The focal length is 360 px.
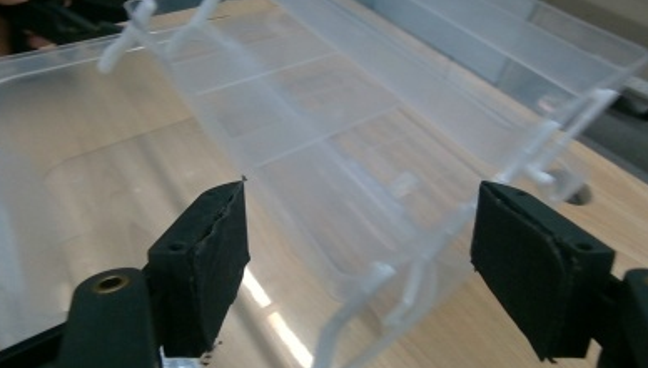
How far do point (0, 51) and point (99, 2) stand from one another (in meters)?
0.117

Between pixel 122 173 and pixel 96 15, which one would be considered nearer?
pixel 122 173

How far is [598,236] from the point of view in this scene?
0.338 meters

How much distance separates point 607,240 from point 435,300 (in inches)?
7.64

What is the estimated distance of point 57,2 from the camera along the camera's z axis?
14.90 inches

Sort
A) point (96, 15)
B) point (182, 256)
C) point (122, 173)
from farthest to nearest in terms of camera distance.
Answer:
point (96, 15) > point (122, 173) > point (182, 256)

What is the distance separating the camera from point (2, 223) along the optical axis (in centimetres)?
20.1

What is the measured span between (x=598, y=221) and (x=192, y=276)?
0.411 meters

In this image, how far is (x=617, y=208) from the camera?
36.5 centimetres

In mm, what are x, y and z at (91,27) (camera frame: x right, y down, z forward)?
(-232, -156, 361)

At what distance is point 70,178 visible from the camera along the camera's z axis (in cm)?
33.1

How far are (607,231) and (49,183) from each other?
0.523 metres

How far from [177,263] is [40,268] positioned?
0.281 meters

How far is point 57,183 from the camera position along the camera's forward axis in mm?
326

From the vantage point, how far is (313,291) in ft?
0.928

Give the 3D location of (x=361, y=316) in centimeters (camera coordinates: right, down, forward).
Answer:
(2.8, 9.9, 27.1)

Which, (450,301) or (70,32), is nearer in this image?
(450,301)

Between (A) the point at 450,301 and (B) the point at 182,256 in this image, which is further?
(A) the point at 450,301

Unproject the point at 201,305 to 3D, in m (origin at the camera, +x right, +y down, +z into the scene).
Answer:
(-0.024, 0.024, 0.071)

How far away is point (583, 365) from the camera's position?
0.265 meters

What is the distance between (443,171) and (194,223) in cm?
33.4

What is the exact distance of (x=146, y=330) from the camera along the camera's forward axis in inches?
2.22

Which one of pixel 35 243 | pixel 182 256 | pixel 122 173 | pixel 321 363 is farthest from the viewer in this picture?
pixel 122 173
